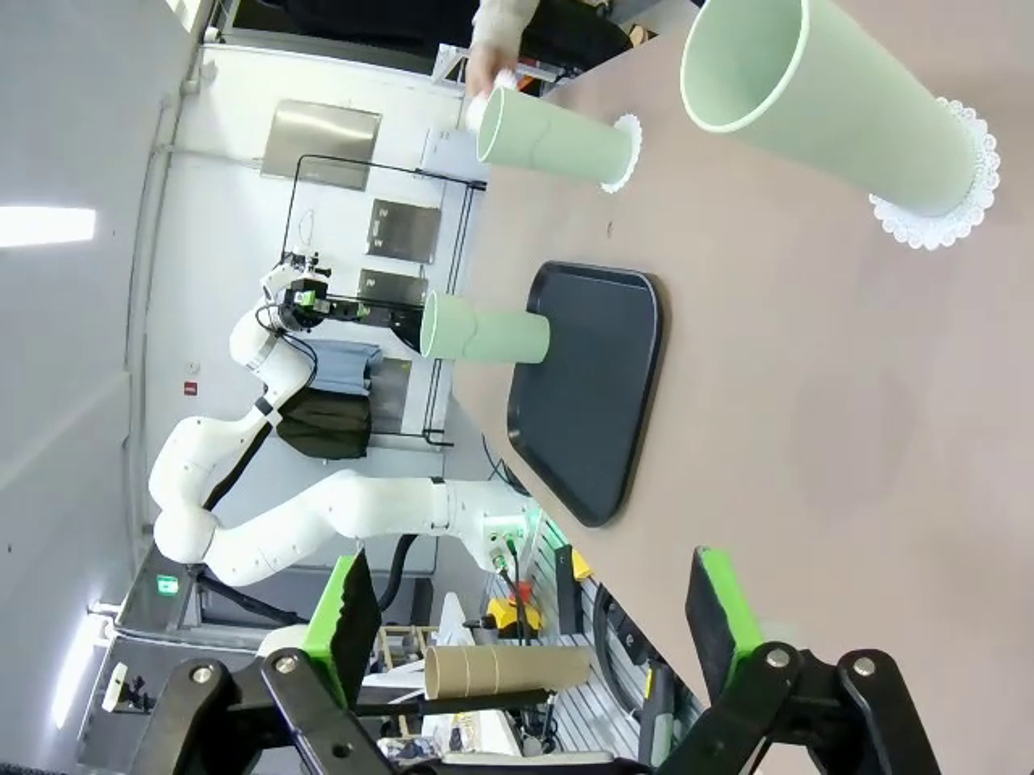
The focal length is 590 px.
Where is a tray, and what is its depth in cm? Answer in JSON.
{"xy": [579, 404], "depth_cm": 66.9}
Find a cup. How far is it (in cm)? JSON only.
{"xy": [810, 96], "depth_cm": 18.5}
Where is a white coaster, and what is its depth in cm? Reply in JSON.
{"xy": [928, 233], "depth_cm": 26.8}
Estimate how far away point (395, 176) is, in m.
4.01
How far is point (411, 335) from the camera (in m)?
4.15
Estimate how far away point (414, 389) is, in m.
4.49
